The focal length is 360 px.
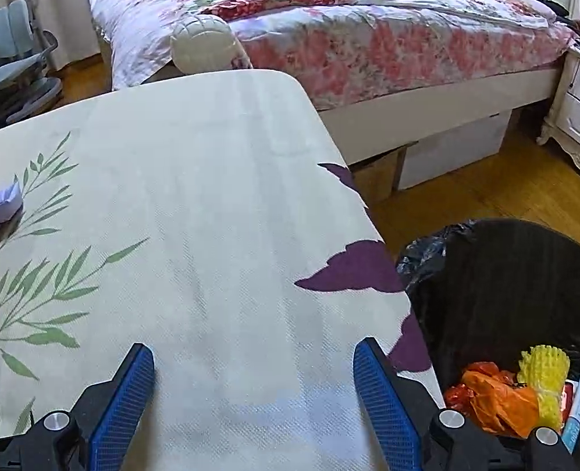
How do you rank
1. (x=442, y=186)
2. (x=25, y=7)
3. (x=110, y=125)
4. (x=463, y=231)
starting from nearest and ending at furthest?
(x=110, y=125) < (x=463, y=231) < (x=442, y=186) < (x=25, y=7)

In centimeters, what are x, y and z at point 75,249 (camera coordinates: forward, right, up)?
(15.1, -10.4, -0.5)

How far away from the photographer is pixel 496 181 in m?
1.225

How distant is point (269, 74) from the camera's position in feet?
0.937

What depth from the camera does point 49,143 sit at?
223mm

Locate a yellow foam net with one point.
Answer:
[545,380]

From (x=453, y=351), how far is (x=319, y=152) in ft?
0.668

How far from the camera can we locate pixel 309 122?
230mm

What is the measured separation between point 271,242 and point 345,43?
0.586m

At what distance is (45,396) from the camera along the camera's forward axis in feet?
0.332

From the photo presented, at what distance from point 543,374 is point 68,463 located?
29.9cm

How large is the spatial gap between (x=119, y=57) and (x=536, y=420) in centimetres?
70.4

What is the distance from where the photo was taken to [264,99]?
0.252m

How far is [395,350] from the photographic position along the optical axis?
124mm

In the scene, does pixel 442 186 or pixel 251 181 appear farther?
pixel 442 186

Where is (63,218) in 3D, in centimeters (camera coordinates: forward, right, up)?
(16.6, -12.2, 1.1)

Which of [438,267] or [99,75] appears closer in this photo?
[438,267]

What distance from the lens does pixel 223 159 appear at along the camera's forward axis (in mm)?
197
